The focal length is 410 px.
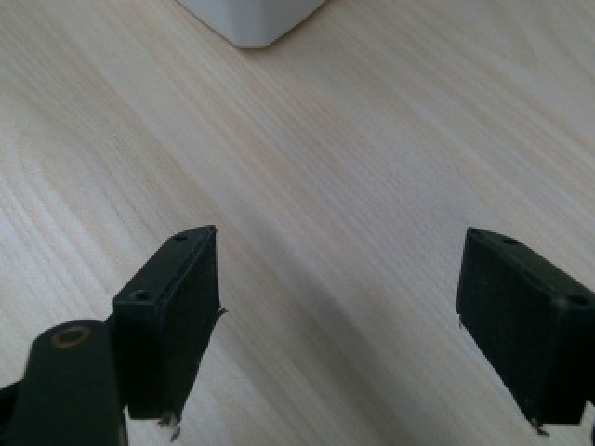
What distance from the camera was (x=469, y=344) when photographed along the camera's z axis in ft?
0.44

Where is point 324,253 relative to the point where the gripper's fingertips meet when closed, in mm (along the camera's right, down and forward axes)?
(0, 4, 28)

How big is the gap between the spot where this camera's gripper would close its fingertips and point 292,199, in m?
0.04

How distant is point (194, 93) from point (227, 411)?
11.3cm

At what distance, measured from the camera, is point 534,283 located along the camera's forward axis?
0.07m

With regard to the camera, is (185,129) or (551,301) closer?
(551,301)

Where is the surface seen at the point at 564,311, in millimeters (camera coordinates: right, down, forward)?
(42, 14, 64)

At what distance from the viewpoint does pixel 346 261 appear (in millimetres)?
140

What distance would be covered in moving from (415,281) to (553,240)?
0.05 m

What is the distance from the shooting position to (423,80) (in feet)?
0.52

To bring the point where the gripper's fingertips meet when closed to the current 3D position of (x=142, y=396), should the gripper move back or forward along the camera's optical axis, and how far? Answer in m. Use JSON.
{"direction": "back", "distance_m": 0.044}

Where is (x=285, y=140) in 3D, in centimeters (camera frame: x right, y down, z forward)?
(-0.4, -3.1, 15.0)

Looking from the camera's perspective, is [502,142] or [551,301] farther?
[502,142]

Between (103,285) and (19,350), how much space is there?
3.3 centimetres

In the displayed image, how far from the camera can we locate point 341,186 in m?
0.15

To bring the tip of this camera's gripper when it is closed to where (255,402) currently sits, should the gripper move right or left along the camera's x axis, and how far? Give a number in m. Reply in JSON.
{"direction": "left", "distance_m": 0.023}

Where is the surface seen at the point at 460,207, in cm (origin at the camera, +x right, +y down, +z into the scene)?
(5.9, -0.6, 14.6)

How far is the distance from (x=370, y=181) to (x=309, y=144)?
0.03 metres

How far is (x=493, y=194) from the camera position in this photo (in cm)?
14.7

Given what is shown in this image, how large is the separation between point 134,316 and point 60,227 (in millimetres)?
95

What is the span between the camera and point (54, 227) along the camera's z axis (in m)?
0.14

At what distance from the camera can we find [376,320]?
0.14m

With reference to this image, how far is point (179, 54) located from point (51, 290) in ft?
0.32

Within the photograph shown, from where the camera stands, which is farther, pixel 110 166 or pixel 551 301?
pixel 110 166

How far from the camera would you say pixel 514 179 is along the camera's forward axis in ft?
0.49
